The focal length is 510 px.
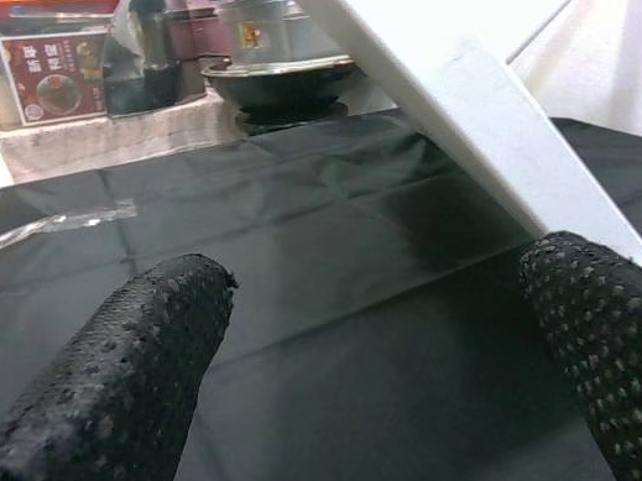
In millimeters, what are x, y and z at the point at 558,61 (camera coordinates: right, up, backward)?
(386, 292, -795)

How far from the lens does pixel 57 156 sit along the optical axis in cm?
118.1

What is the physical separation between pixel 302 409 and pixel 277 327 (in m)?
0.085

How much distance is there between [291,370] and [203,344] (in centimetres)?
23.8

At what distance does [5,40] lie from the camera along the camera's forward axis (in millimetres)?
1094

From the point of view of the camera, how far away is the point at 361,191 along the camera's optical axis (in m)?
0.595

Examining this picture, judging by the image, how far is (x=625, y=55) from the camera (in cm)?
71.0

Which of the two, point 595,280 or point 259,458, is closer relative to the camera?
point 595,280

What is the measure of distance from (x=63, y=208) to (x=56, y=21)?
0.718 metres

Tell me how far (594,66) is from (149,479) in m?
0.867

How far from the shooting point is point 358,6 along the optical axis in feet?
0.617

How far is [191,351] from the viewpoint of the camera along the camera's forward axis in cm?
8.3

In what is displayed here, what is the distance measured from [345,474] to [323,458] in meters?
0.015

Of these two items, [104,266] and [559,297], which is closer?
[559,297]

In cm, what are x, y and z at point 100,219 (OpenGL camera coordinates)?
(-24.6, 2.4, -58.1)

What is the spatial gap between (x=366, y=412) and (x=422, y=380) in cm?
4.1

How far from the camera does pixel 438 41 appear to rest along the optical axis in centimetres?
19.6

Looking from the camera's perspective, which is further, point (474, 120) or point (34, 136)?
point (34, 136)

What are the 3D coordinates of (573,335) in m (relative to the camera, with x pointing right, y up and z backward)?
(0.042, -0.016, -0.084)

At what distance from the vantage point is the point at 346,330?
1.145 feet

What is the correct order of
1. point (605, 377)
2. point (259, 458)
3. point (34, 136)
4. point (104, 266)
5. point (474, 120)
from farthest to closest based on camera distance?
1. point (34, 136)
2. point (104, 266)
3. point (259, 458)
4. point (474, 120)
5. point (605, 377)

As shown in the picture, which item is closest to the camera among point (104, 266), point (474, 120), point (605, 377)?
point (605, 377)

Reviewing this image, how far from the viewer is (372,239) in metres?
0.475
